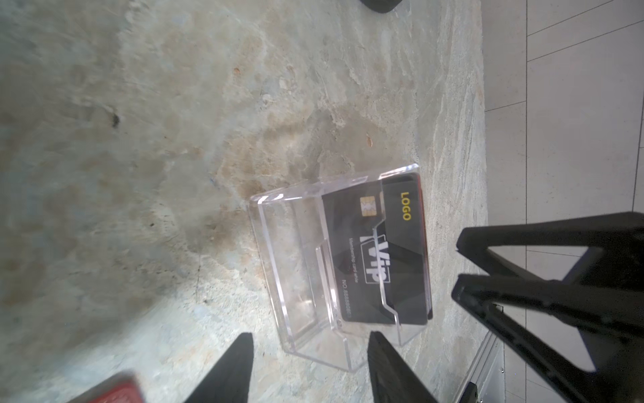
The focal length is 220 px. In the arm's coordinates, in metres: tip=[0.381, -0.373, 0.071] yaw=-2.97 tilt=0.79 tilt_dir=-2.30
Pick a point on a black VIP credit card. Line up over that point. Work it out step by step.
Black VIP credit card: pixel (381, 205)
Spot straight below the gripper: (251, 300)
Offset right in the picture ≈ 0.058 m
Offset up in the picture ≈ 0.055 m
Picture right, in the arm's axes = (cos(yaw), sin(yaw)) = (cos(-2.97), sin(-2.97)) = (-0.985, -0.171)
Picture up, in the arm's axes = (-sin(yaw), cos(yaw)) = (0.171, -0.985)
Move = offset right × picture right + offset up × picture up = 0.058 × (-0.985, -0.171) + 0.055 × (0.171, -0.985) = (-0.048, -0.064) m
New position = tip + move = (0.381, -0.373) + (-0.048, -0.064) = (0.333, -0.437) m
Distance to move = √((-0.048)² + (-0.064)²) = 0.080 m
Already lined up (within 0.02 m)? 0.080 ≥ 0.02, so no
